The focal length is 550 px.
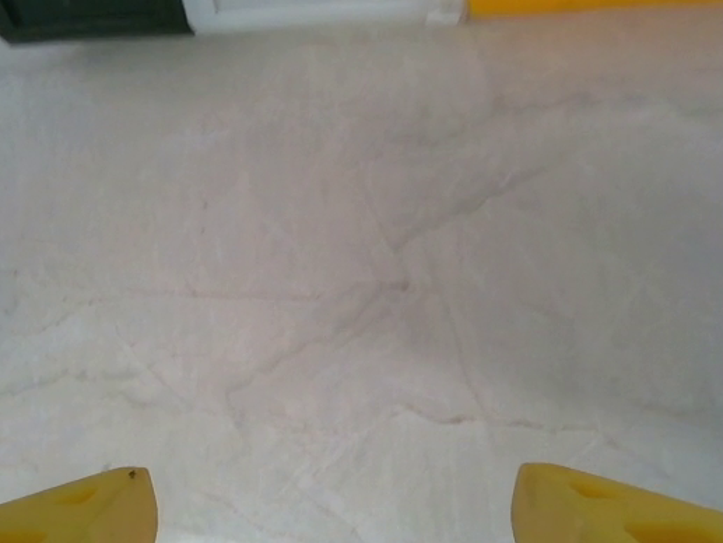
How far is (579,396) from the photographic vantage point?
0.633ft

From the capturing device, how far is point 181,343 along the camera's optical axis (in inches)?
9.50

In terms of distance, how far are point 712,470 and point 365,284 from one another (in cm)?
13.1

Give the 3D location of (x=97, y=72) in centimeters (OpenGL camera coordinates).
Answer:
(-14.6, 11.0, -29.5)

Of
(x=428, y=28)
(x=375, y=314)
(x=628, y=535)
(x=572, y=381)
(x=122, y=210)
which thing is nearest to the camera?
(x=628, y=535)

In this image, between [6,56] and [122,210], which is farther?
[6,56]

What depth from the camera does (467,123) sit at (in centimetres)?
22.7

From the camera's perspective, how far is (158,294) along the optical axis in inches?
9.86

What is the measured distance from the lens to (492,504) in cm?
19.2

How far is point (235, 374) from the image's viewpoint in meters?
0.230

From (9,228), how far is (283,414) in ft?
0.633

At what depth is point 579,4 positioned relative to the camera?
19.3 centimetres

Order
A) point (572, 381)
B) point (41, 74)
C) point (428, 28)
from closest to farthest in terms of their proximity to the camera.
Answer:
point (572, 381), point (428, 28), point (41, 74)

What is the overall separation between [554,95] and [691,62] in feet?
0.154

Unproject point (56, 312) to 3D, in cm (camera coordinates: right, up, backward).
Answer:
(-15.4, -2.1, -26.5)

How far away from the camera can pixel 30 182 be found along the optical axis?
0.291m

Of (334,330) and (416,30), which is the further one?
(416,30)

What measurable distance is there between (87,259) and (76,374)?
5.7 cm

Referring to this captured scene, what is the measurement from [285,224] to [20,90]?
20.0 cm

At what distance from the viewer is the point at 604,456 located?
0.612 ft

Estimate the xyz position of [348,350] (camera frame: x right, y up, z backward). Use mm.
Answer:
(-5, -32, -219)

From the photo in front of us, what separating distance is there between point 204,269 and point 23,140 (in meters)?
0.151

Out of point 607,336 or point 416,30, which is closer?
point 607,336
